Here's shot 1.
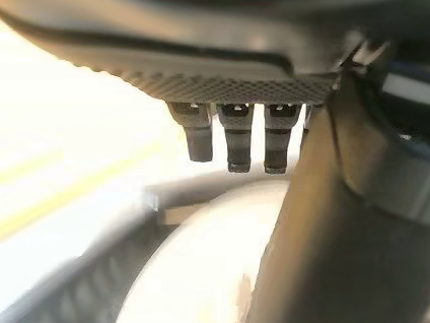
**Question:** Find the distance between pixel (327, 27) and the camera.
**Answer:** 1.9 in or so.

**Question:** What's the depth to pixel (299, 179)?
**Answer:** 2.7 in or so.

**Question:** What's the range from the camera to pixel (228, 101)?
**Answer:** Around 3.3 in.

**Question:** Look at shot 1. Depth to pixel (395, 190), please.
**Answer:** Pixel (395, 190) sits about 2.0 in away.

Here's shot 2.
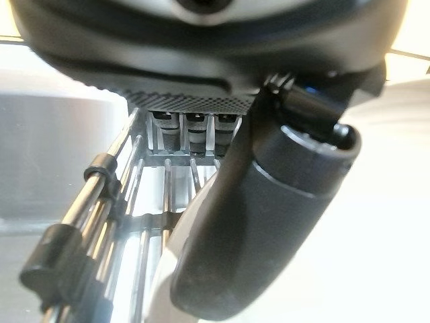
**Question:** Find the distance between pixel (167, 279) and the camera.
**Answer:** Its depth is about 3.2 in.

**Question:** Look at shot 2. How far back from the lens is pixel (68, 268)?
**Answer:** Its depth is about 2.3 in.

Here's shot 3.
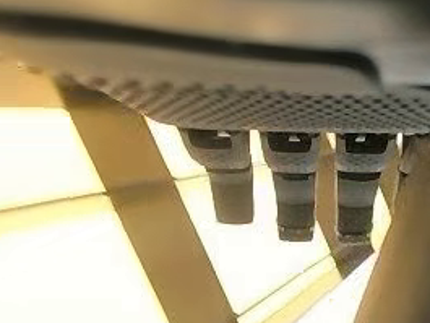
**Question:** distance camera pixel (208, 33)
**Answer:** 2.4 in or so.

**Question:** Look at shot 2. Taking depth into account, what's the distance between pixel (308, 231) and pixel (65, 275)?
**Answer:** 2.7 in

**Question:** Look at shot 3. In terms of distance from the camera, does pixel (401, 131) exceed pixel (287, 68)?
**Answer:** Yes.

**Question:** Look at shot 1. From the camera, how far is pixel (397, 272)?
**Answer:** Somewhere near 2.3 in.

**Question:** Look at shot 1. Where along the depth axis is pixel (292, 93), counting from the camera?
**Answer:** Close to 2.8 in.

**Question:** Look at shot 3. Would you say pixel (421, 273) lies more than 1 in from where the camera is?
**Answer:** Yes.

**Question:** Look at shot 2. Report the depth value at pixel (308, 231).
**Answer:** The camera is 2.4 in from pixel (308, 231).

